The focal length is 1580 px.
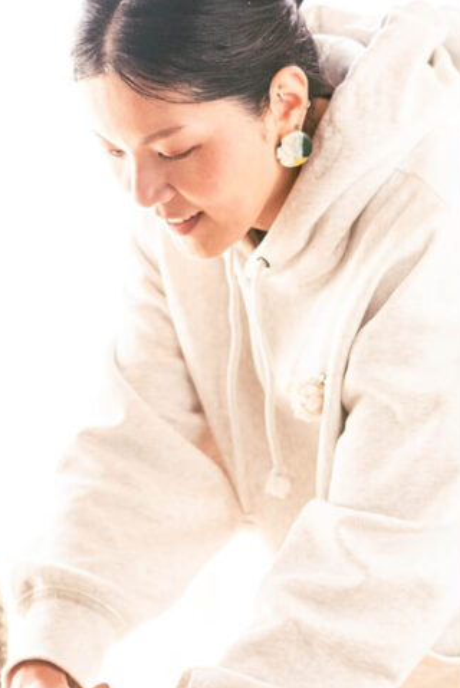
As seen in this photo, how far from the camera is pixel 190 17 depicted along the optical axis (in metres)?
1.71

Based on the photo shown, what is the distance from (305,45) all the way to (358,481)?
53 centimetres

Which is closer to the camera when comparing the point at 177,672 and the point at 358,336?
the point at 358,336

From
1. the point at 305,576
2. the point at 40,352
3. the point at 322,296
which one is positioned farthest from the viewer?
the point at 40,352

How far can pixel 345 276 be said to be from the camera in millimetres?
1852

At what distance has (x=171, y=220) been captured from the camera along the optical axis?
1807 millimetres

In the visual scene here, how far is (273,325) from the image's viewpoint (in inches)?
77.0

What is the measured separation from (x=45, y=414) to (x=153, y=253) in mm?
633

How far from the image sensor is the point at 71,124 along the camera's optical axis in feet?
8.74

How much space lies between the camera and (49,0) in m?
2.66

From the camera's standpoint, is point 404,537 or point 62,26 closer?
point 404,537

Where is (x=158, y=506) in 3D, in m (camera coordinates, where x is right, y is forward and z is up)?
(-0.09, 1.97, -0.20)

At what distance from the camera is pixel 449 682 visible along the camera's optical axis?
1.93 metres

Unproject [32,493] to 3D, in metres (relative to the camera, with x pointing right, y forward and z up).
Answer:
(-0.33, 2.62, -0.25)

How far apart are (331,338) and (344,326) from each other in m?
0.07

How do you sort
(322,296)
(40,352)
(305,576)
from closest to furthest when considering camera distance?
1. (305,576)
2. (322,296)
3. (40,352)

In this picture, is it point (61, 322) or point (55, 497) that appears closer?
point (55, 497)

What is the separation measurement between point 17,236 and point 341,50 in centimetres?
87

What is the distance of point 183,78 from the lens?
171 centimetres

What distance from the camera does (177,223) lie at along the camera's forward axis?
5.95 ft

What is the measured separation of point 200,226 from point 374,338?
0.24 metres

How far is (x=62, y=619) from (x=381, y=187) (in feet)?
2.04

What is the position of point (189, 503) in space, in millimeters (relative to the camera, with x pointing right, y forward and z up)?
(-52, 2004, -203)
